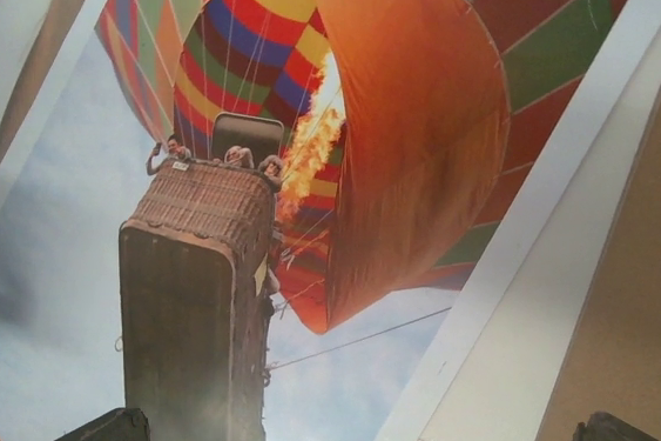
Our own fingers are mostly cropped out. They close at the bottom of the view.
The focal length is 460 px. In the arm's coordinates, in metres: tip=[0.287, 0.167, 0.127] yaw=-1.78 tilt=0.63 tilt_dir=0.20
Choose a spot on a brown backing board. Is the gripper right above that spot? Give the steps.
Brown backing board: at (653, 352)
Where the gripper would land: (434, 381)
Gap right in the image ≈ 0.085 m
Gap up in the image ≈ 0.013 m
Image right, in the arm's axes = (cos(yaw), sin(yaw)) = (cos(-1.78), sin(-1.78)) = (-0.208, -0.978)
Image up, in the arm's axes = (-sin(yaw), cos(yaw)) = (0.978, -0.208)
Move = gap right · image right + gap up · image up = 0.085 · (-0.208, -0.978) + 0.013 · (0.978, -0.208) = (-0.005, -0.086) m
New position = tip + move = (0.287, 0.167) + (-0.005, -0.086) = (0.282, 0.081) m
Length of the move = √((-0.005)² + (-0.086)²) = 0.086 m
Lined up (within 0.02 m)? 0.086 ≥ 0.02, so no
